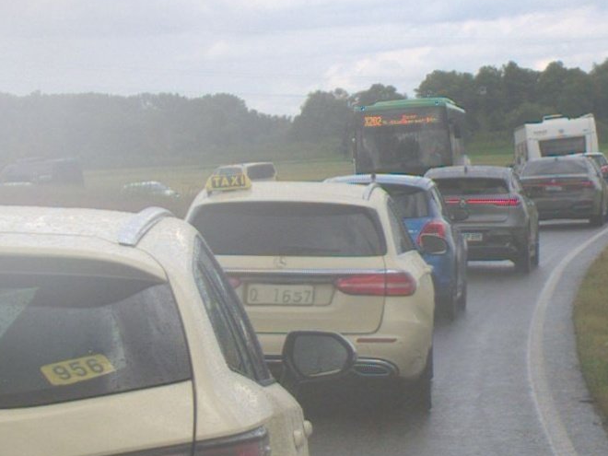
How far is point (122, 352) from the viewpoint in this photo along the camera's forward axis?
7.07 m

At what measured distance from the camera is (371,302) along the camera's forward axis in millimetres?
19038

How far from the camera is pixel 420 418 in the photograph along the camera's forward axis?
1973cm

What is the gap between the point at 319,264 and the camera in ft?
62.5

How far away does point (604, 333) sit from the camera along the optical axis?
97.1 ft

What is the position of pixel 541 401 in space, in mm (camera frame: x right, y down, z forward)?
(1589, 1150, 21183)

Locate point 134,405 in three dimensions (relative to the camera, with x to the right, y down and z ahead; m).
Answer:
(-0.34, 0.36, 6.36)

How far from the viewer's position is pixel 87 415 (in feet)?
20.8

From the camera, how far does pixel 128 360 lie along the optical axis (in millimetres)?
6683

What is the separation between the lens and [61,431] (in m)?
6.26

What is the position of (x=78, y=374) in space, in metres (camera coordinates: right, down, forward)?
(-0.51, 0.33, 7.11)

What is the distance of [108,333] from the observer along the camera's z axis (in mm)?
6944
